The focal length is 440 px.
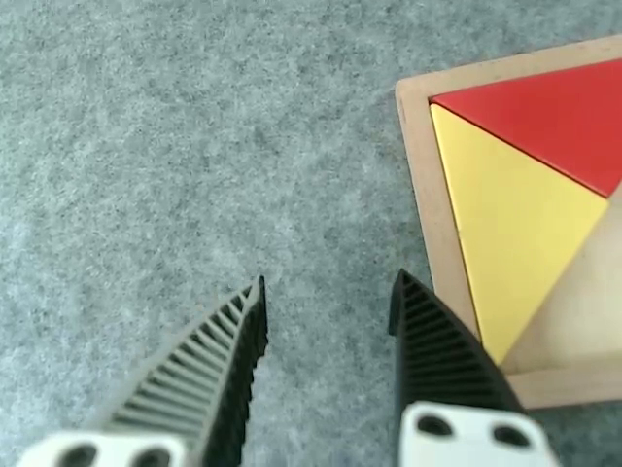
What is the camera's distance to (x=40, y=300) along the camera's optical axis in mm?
189

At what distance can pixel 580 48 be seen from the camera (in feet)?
0.532

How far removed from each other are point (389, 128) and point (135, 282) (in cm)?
12.1

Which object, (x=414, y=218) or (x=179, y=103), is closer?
(x=414, y=218)

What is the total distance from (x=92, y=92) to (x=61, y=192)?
5.0 centimetres

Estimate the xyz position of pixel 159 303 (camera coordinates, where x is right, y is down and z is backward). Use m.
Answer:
(-0.060, 0.028, -0.178)

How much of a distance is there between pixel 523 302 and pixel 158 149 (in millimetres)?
158

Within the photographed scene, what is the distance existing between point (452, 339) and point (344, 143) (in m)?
0.101

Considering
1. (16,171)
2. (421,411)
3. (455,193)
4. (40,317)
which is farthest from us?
(16,171)

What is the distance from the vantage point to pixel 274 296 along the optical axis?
6.66 inches

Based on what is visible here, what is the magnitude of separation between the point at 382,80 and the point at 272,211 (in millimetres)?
71

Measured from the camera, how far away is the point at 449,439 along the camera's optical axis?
72 millimetres

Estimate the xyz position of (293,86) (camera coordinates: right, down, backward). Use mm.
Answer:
(-7, -64, -189)

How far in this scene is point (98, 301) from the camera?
0.600 ft

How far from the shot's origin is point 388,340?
0.517 feet

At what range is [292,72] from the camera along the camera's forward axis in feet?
0.626

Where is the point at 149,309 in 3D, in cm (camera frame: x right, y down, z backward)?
(-6.5, 3.1, -17.8)

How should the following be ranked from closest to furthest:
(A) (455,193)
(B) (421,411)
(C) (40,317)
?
(B) (421,411)
(A) (455,193)
(C) (40,317)

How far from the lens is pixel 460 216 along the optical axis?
0.518ft

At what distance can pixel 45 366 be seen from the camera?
0.597ft

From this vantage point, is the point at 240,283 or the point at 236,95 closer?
the point at 240,283

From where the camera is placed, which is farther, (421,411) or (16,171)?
(16,171)

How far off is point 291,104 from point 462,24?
0.077 metres
